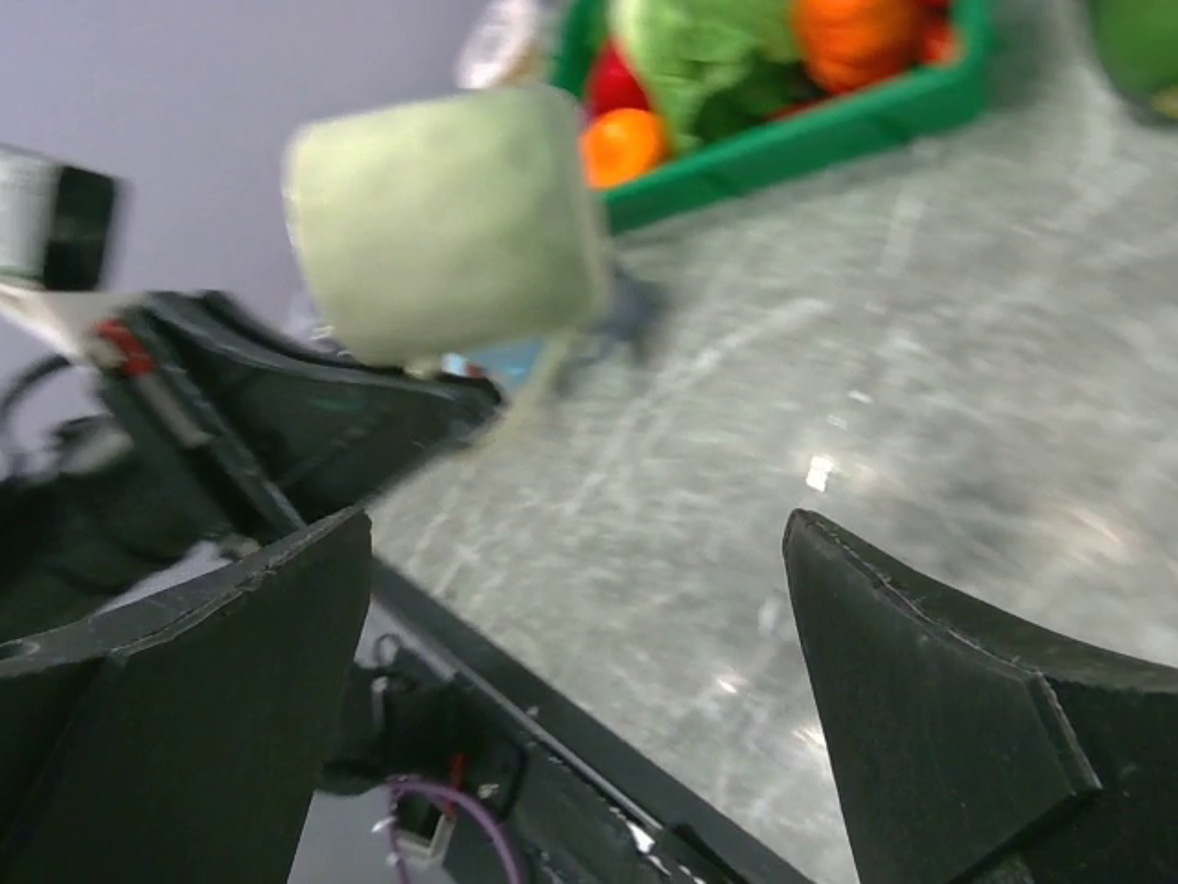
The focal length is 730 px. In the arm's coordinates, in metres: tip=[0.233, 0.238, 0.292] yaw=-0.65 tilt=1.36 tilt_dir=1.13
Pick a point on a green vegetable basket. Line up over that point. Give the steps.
Green vegetable basket: at (930, 100)
Going straight down, the gripper lands at: (1016, 647)
Error right in the image ≈ 0.028 m (measured in the arm's xy plane; from this camera angle, the point appears left of the landing spot)
Error up in the image ≈ 0.287 m
Image right, in the arm's axes = (cos(yaw), sin(yaw)) = (cos(-0.65), sin(-0.65)) = (0.796, -0.605)
Image up, in the arm's axes = (-sin(yaw), cos(yaw)) = (0.605, 0.796)
Move = error right · image right + error up · image up = 0.028 · (0.796, -0.605) + 0.287 · (0.605, 0.796) = (0.196, 0.212) m
New position = tip + move = (0.233, 0.238) + (0.196, 0.212) = (0.429, 0.450) m
Distance to move = √(0.196² + 0.212²) = 0.289 m
Lined up before moving (within 0.02 m)? 0.289 ≥ 0.02, so no
